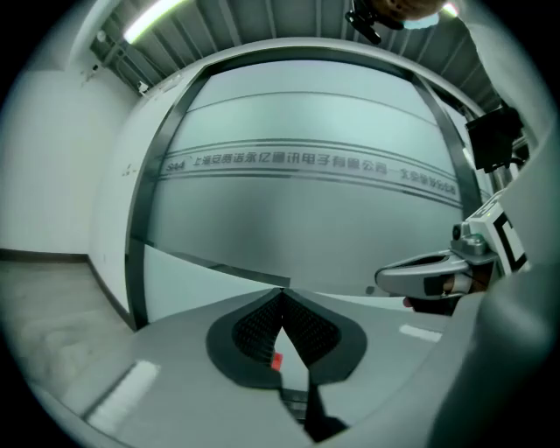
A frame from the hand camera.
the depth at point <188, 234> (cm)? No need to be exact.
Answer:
56 centimetres.
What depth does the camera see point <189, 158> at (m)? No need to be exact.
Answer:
0.62 metres.
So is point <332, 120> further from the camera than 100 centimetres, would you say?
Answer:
No.
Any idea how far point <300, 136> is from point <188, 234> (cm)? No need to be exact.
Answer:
70 centimetres.
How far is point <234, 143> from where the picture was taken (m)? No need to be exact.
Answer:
0.58 metres.
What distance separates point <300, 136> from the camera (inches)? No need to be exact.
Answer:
21 inches.
